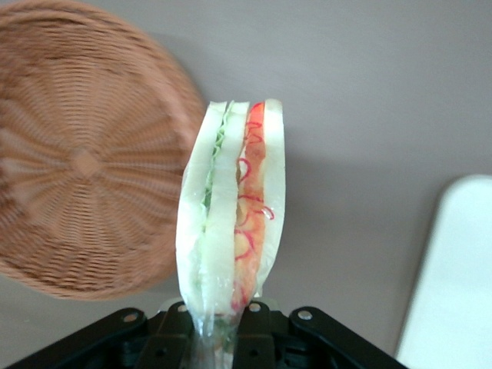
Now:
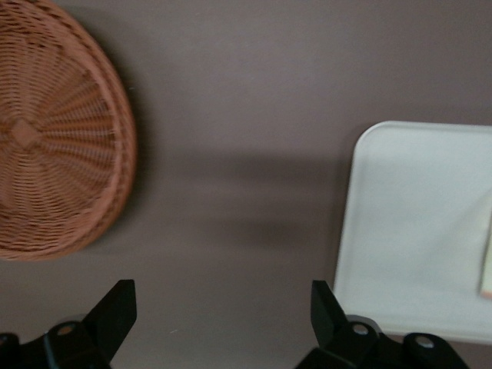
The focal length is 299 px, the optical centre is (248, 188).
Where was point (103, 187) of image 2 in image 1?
[165, 224]
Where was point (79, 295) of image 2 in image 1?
hidden
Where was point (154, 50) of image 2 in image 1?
[236, 84]
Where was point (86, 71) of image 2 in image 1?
[162, 103]
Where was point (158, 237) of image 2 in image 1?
hidden
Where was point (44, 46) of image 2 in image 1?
[119, 73]
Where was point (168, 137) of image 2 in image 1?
hidden
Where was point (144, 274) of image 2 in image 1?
hidden
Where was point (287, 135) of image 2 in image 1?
[369, 183]
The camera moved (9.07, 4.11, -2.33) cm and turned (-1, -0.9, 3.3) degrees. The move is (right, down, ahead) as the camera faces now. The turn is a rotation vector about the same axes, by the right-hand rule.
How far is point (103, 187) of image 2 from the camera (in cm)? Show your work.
In image 1: (165, 224)
Lens distortion: small
Corrected for the turn = (165, 224) rotated by (1, 0.9, -3.3) degrees = (172, 223)
Disparity in x = 172 - 103 = 69 px
Pixels from centre = 172 - 248 = -76 px
Depth = (focal length × move right - pixels from centre × move ahead) / disparity = (299 × 9.07 - (-76) × (-2.33)) / 69 = (2711.93 - 177.08) / 69 = 2534.85 / 69 = 36.7 cm
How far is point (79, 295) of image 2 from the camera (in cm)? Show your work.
In image 1: hidden, so can't triangulate
Depth ≈ 42.5 cm
